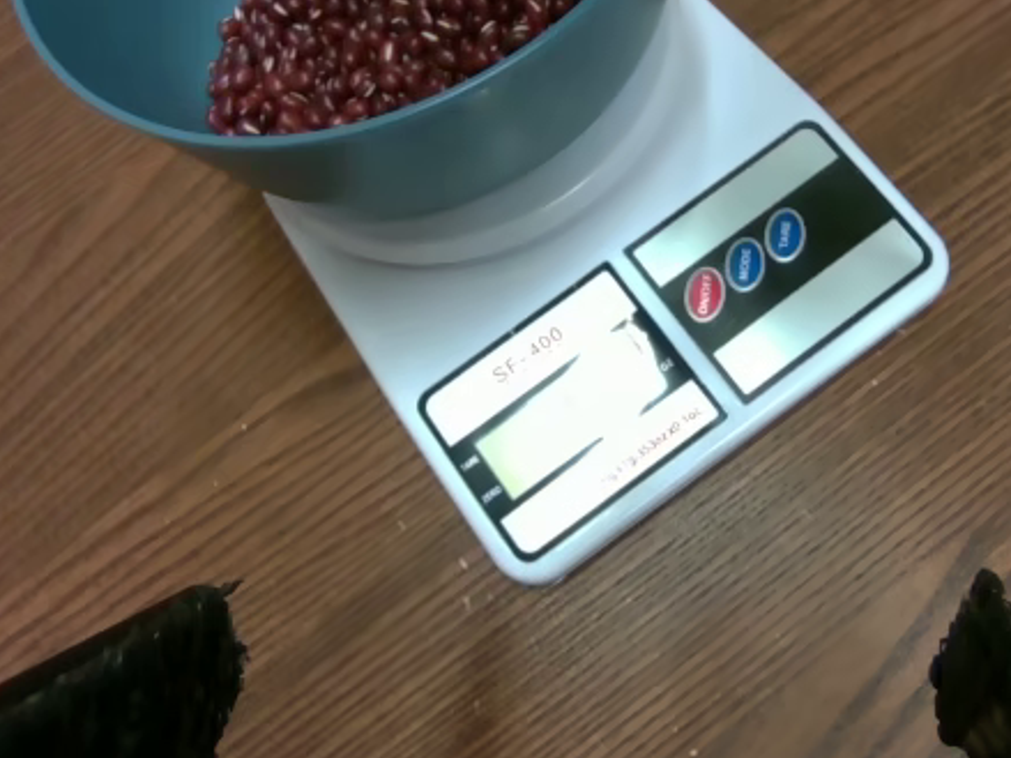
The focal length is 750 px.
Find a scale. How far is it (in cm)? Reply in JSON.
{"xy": [597, 319], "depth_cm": 21.1}
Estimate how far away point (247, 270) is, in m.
0.26
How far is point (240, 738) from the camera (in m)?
0.21
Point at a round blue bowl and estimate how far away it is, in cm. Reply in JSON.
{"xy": [123, 8], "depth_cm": 19.7}
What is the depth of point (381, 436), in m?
0.23
